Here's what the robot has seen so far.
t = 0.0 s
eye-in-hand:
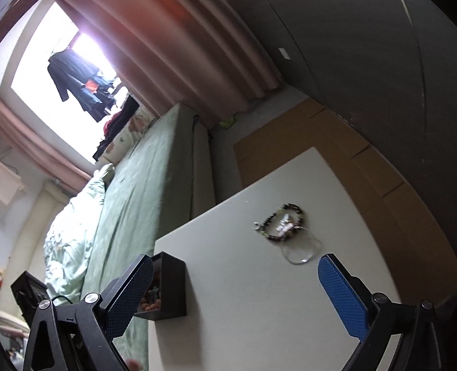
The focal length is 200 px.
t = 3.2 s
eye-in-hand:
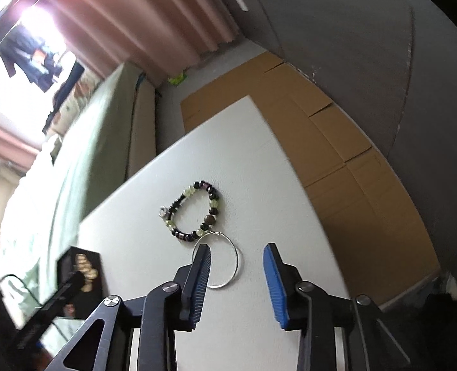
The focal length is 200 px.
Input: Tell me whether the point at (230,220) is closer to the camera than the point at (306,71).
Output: yes
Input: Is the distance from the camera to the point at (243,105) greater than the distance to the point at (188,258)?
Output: yes
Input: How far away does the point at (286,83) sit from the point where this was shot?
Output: approx. 81.8 cm
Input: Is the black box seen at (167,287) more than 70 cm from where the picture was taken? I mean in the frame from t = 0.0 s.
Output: no
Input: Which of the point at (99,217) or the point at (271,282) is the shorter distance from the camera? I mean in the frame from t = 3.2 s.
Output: the point at (271,282)
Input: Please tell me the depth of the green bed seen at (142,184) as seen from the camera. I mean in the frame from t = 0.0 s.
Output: approx. 83.4 cm
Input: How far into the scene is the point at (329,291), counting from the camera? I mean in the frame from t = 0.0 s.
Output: approx. 8.1 cm
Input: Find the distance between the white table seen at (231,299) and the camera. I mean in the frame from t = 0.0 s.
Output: approx. 25.8 cm
